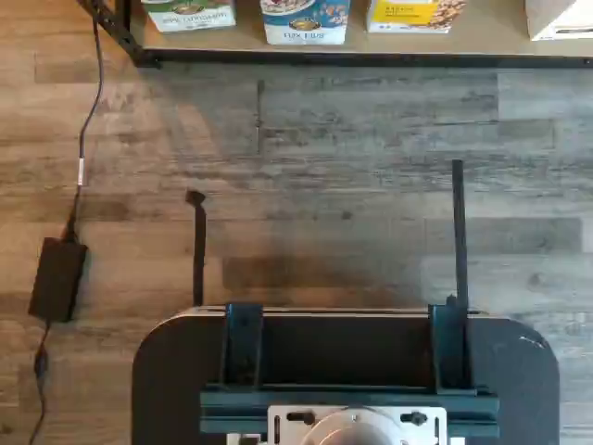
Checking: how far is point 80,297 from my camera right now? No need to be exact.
998 millimeters.
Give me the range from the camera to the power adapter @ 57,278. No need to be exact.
986 millimeters.
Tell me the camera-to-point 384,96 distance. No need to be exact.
998 millimeters.
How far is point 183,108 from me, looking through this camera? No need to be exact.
1003 millimeters.
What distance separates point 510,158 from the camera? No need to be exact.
992 millimeters.
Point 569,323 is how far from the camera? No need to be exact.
979 millimeters.
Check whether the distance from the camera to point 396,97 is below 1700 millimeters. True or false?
True.
